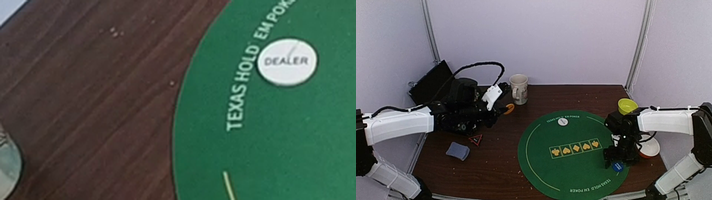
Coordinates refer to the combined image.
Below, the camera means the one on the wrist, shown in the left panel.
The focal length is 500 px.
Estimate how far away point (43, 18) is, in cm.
51.7
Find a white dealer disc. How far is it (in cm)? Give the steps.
Pixel: (287, 62)
Edges: (257, 62), (316, 62)
Span in pixels = 316 - 257 = 59 px
True span ~ 4.8 cm
Distance from the camera = focal length * true span / span in pixels = 500 * 4.8 / 59 = 40.7 cm
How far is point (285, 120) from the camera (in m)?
0.36
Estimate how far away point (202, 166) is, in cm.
35.7
